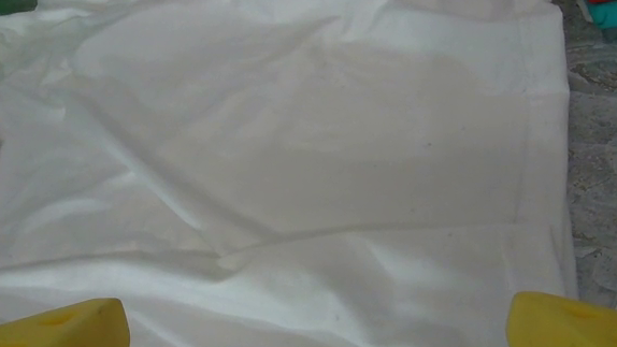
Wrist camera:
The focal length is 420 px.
How far ahead of the fingertips, along the approach axis, is the white cloth located at (298, 154) in millimetres? 184
You're trying to reach the white cloth located at (298, 154). Move left or right? left
